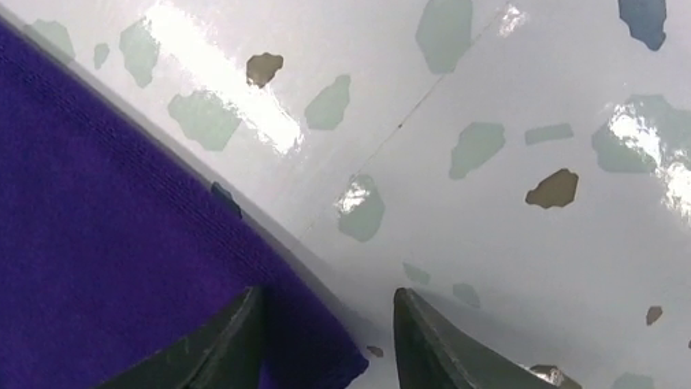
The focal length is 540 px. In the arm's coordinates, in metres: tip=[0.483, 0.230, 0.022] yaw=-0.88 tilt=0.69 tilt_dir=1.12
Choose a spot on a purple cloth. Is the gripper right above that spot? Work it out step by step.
Purple cloth: pixel (52, 247)
Spot straight below the gripper: (337, 289)
Offset right in the image ≈ -0.100 m
Offset up in the image ≈ 0.005 m
Image right, in the arm's axes = (cos(yaw), sin(yaw)) = (cos(-0.88), sin(-0.88)) = (0.637, -0.771)
Image up, in the arm's axes = (-sin(yaw), cos(yaw)) = (0.771, 0.637)
Move = offset right × image right + offset up × image up = -0.100 × (0.637, -0.771) + 0.005 × (0.771, 0.637) = (-0.060, 0.080) m
New position = tip + move = (0.483, 0.230) + (-0.060, 0.080) = (0.423, 0.310) m
Distance to move = √((-0.060)² + 0.080²) = 0.100 m
Lined up (within 0.02 m)? 0.100 ≥ 0.02, so no
